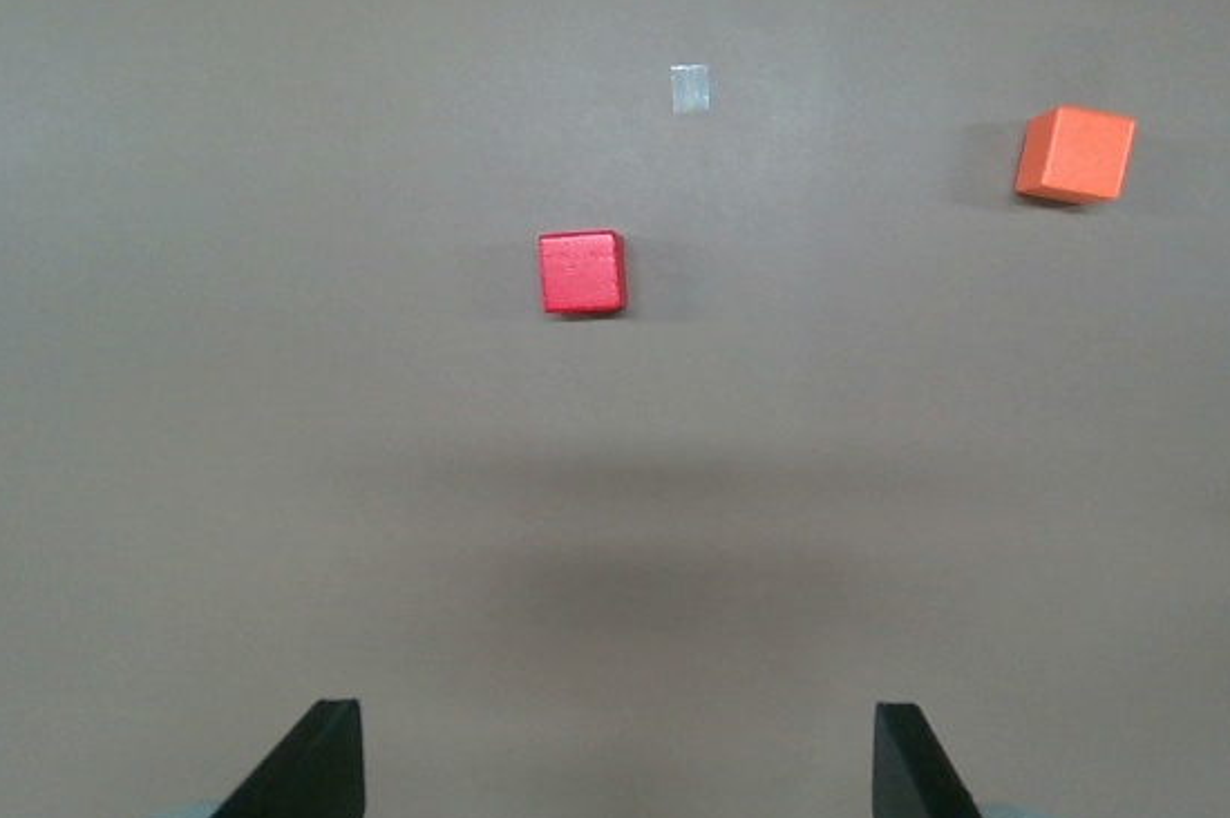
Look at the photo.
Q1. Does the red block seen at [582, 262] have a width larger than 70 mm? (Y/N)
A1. N

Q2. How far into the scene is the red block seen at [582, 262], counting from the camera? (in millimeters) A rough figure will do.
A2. ~537 mm

